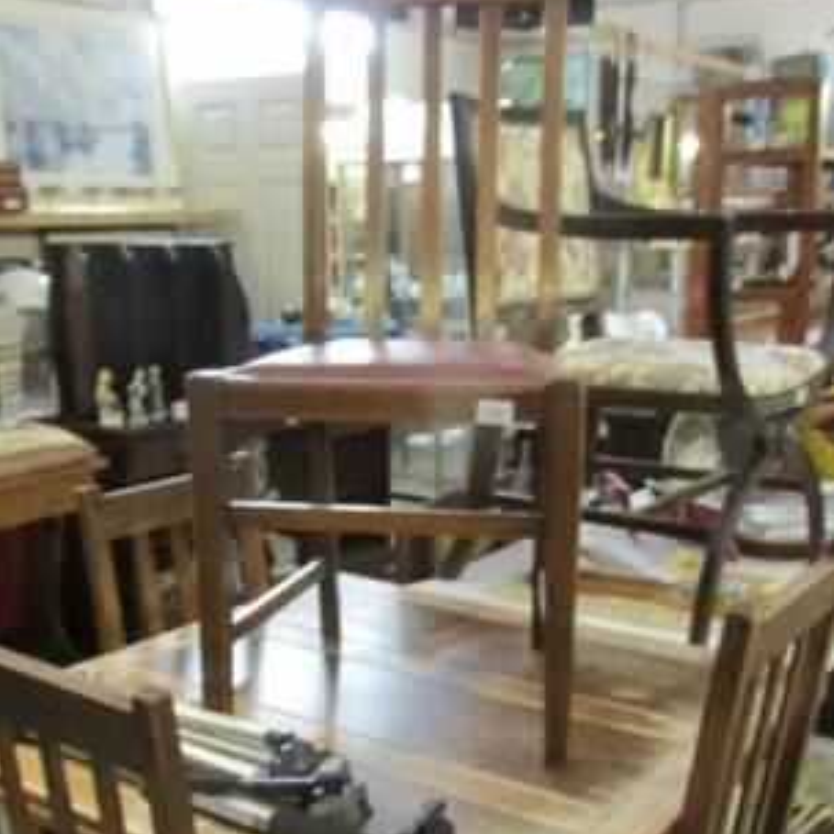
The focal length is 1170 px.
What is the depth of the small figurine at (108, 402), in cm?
359.0
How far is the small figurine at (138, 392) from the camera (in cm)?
363.3
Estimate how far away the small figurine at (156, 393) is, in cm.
369.7
